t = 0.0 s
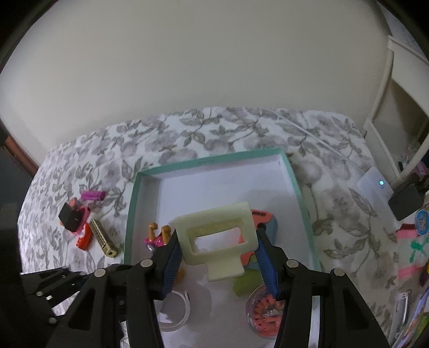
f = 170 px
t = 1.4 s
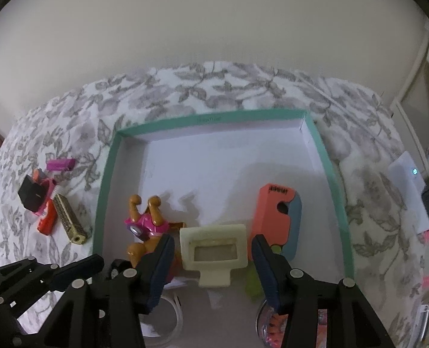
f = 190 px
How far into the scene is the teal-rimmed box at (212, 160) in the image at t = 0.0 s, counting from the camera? 0.240m
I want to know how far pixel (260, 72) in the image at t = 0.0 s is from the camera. 0.283m
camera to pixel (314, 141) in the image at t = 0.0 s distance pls 0.260m
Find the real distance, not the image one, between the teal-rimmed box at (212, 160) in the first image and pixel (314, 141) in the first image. 0.196m
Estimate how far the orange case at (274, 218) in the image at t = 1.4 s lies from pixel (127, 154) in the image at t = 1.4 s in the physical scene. 0.182m
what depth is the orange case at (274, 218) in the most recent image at 0.142m
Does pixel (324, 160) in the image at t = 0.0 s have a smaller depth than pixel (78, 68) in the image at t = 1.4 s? Yep
